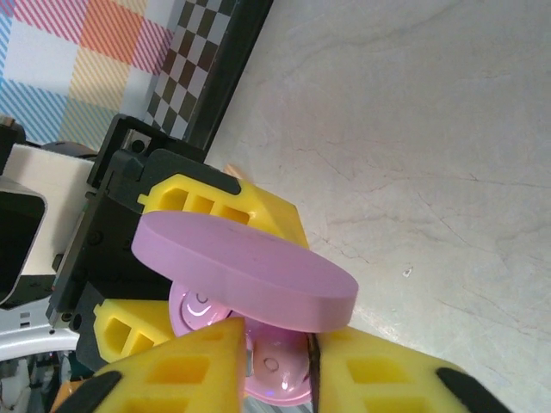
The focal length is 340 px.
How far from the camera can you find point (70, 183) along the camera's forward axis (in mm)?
141

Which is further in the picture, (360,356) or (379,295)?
(379,295)

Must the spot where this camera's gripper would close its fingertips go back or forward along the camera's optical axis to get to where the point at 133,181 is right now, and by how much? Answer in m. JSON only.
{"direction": "forward", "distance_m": 0.035}

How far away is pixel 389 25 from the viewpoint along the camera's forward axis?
1.073ft

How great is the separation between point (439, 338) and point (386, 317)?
0.151 ft

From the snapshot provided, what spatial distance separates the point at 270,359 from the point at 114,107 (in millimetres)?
654

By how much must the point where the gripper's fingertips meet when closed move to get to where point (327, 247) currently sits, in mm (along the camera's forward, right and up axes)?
(258, 57, -6)

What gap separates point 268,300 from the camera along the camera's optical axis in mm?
65

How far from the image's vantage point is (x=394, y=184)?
30.6 centimetres

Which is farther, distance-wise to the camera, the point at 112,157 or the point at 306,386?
the point at 112,157

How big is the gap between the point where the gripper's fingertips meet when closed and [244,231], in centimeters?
3.0

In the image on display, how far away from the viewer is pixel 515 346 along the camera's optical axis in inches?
9.03

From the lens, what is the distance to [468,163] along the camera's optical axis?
26.3 cm

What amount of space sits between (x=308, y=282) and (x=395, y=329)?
0.838 feet

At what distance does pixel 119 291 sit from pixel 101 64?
0.587m

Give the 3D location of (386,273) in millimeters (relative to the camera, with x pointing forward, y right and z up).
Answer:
(302, 103, -59)

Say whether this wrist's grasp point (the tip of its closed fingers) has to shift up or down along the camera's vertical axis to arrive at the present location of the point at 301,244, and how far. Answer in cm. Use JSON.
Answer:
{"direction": "up", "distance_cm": 2.2}

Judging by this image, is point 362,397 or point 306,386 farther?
point 306,386

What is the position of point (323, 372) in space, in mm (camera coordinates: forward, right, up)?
(69, 11, -34)

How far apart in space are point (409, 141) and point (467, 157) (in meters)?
0.052

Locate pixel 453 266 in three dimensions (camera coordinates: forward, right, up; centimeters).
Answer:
(26.3, 14.2, -4.6)

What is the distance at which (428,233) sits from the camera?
0.280 m

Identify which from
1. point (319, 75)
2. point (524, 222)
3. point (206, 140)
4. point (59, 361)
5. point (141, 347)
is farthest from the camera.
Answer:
point (59, 361)

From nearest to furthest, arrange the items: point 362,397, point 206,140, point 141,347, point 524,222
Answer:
1. point 362,397
2. point 141,347
3. point 524,222
4. point 206,140

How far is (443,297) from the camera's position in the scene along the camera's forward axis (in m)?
0.265

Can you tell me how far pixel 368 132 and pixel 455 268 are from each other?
0.483 feet

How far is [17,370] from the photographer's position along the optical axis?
3.783ft
